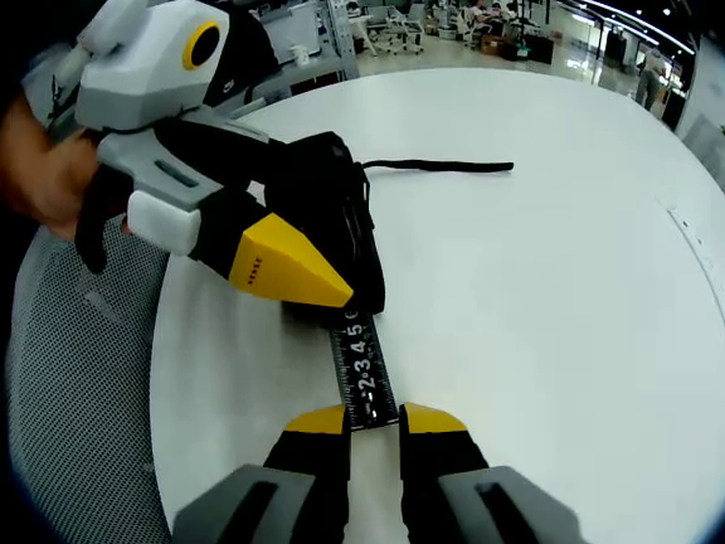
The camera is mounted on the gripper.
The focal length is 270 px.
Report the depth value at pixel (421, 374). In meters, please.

Roughly 0.134 m.

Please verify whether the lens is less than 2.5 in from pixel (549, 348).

no

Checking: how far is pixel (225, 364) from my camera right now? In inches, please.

The depth is 6.2 in.

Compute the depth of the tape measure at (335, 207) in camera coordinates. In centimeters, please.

11.4 cm from the camera.

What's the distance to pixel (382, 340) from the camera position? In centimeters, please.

Pixel (382, 340) sits about 14.8 cm away.

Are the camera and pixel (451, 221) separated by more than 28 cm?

no

